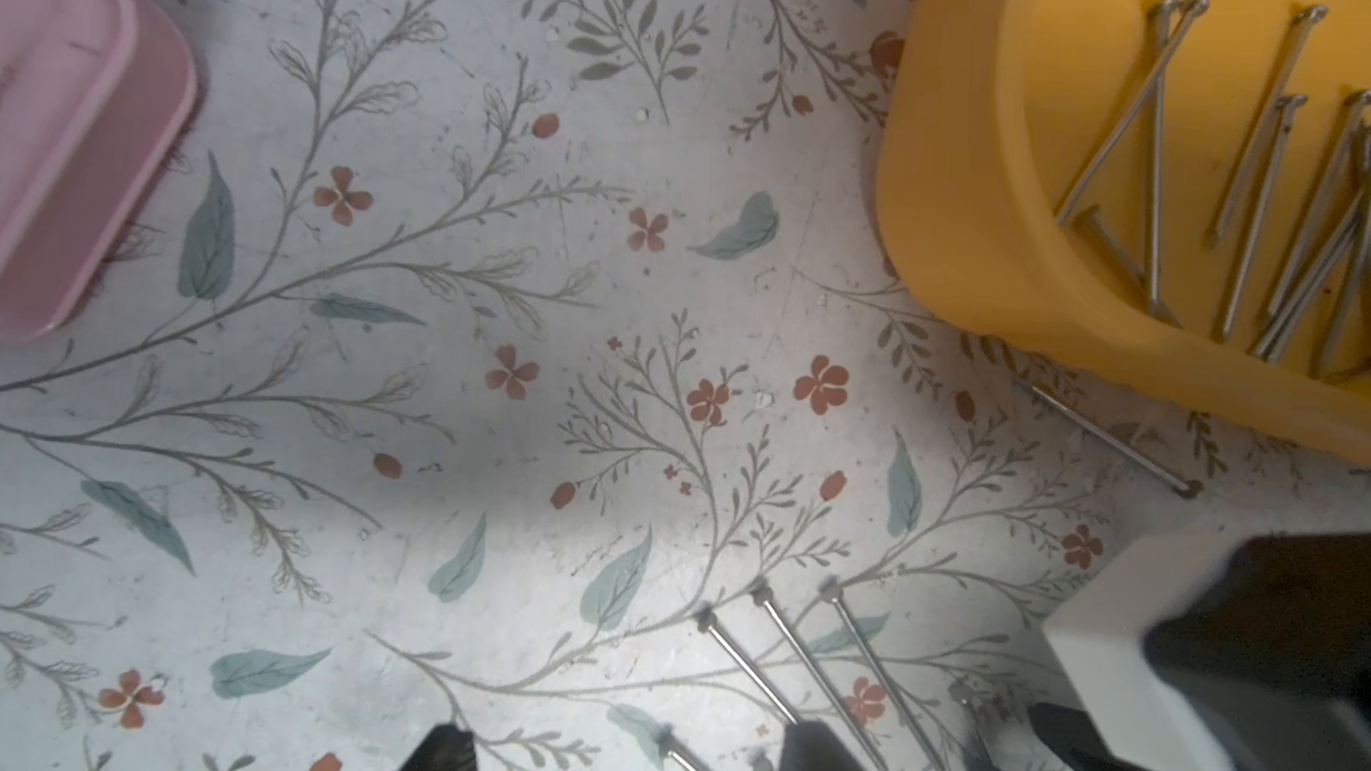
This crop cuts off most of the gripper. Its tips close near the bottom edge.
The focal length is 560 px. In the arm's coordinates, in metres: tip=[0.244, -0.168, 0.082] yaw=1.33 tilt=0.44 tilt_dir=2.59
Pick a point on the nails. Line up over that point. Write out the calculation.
Nails: pixel (802, 651)
Where the gripper would land: (586, 603)
Error right in the picture ≈ 0.064 m
Error up in the picture ≈ -0.015 m
Picture right, in the arm's axes = (cos(yaw), sin(yaw)) = (cos(1.33), sin(1.33)) = (0.238, 0.971)
Picture up, in the arm's axes = (-sin(yaw), cos(yaw)) = (-0.971, 0.238)
Move = error right × picture right + error up × picture up = 0.064 × (0.238, 0.971) + (-0.015) × (-0.971, 0.238) = (0.030, 0.059) m
New position = tip + move = (0.244, -0.168) + (0.030, 0.059) = (0.274, -0.109) m
Distance to move = √(0.030² + 0.059²) = 0.066 m
Lined up before the move (within 0.02 m)? 0.066 ≥ 0.02, so no
